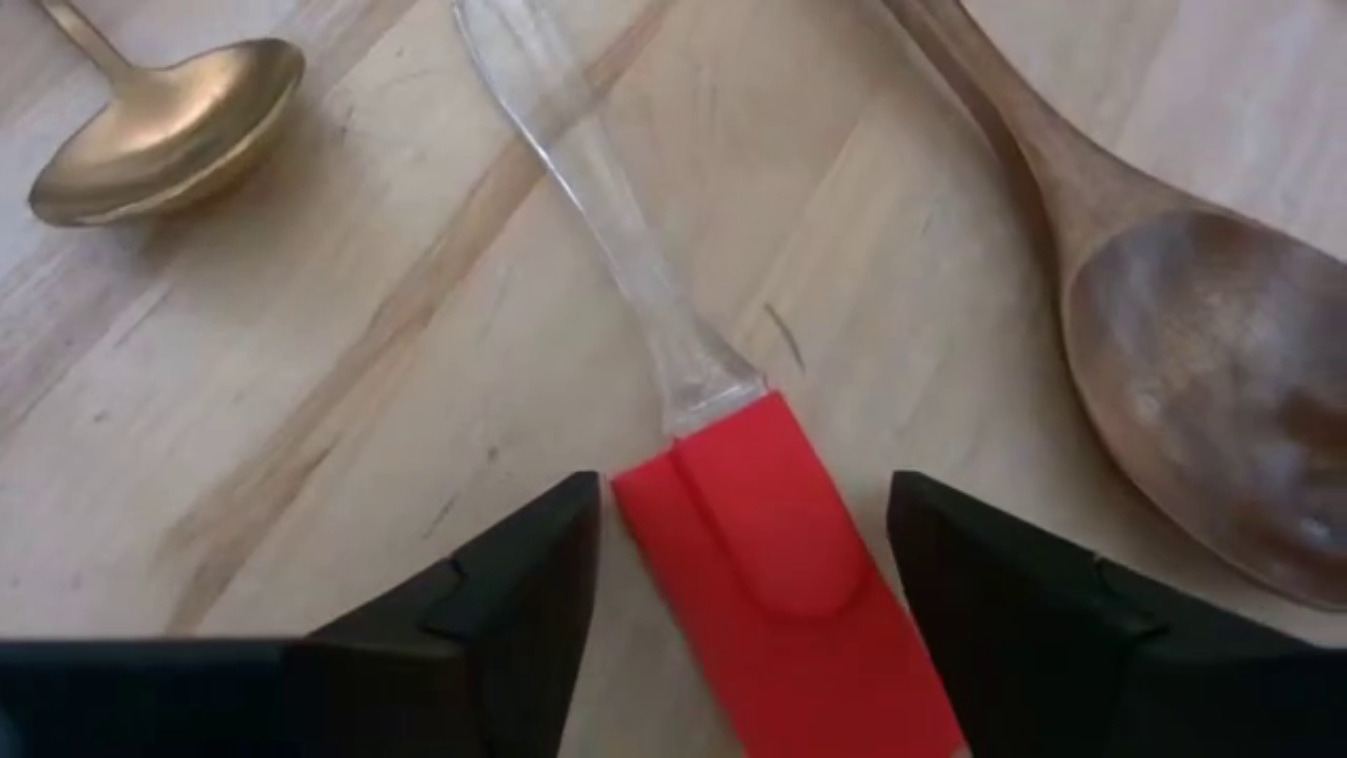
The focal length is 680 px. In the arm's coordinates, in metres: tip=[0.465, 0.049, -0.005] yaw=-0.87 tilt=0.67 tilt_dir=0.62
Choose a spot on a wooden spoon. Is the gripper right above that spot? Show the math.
Wooden spoon: pixel (1179, 358)
Where the gripper would land: (744, 500)
Offset right in the picture ≈ 0.068 m
Offset up in the picture ≈ 0.021 m
Picture right, in the arm's axes = (cos(yaw), sin(yaw)) = (cos(-0.87), sin(-0.87)) = (0.645, -0.764)
Picture up, in the arm's axes = (-sin(yaw), cos(yaw)) = (0.764, 0.645)
Move = offset right × picture right + offset up × picture up = 0.068 × (0.645, -0.764) + 0.021 × (0.764, 0.645) = (0.060, -0.038) m
Goal = tip + move = (0.465, 0.049) + (0.060, -0.038) = (0.525, 0.011) m
Distance to move = √(0.060² + (-0.038)²) = 0.071 m
Lined up (within 0.02 m)? 0.071 ≥ 0.02, so no
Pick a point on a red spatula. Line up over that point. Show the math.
Red spatula: pixel (790, 569)
Where the gripper would land: (744, 500)
Offset right in the picture ≈ 0.004 m
Offset up in the picture ≈ -0.010 m
Picture right, in the arm's axes = (cos(yaw), sin(yaw)) = (cos(-0.87), sin(-0.87)) = (0.645, -0.764)
Picture up, in the arm's axes = (-sin(yaw), cos(yaw)) = (0.764, 0.645)
Move = offset right × picture right + offset up × picture up = 0.004 × (0.645, -0.764) + (-0.010) × (0.764, 0.645) = (-0.005, -0.010) m
Goal = tip + move = (0.465, 0.049) + (-0.005, -0.010) = (0.460, 0.039) m
Distance to move = √((-0.005)² + (-0.010)²) = 0.011 m
Lined up already (within 0.02 m)? 0.011 < 0.02, so yes
